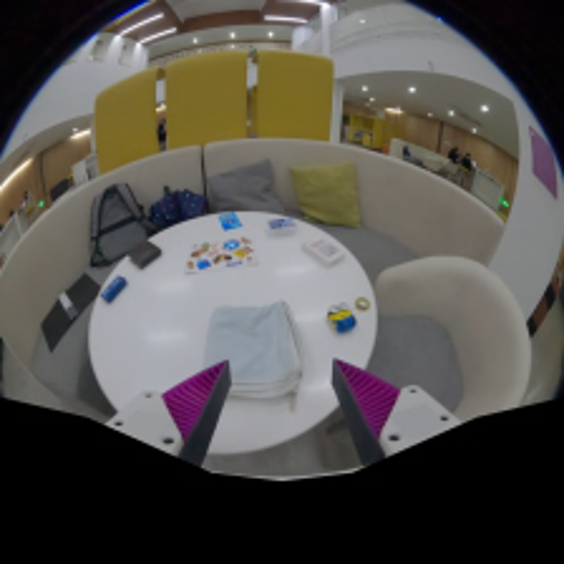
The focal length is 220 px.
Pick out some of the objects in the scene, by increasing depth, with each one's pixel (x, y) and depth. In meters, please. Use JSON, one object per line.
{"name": "light blue folded cloth", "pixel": [260, 346], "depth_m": 0.423}
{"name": "small green ring", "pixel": [361, 303], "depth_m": 0.523}
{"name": "blue can", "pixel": [119, 283], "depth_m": 0.526}
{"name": "black wallet", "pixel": [147, 253], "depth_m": 0.620}
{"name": "white box", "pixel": [323, 250], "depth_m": 0.641}
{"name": "sticker sheet", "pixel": [235, 253], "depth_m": 0.656}
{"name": "white box", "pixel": [285, 225], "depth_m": 0.718}
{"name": "blue packet", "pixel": [230, 220], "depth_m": 0.800}
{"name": "gray backpack", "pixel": [119, 225], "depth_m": 0.995}
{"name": "gray pillow", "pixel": [245, 187], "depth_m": 1.226}
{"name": "yellow-green pillow", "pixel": [328, 195], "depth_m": 1.232}

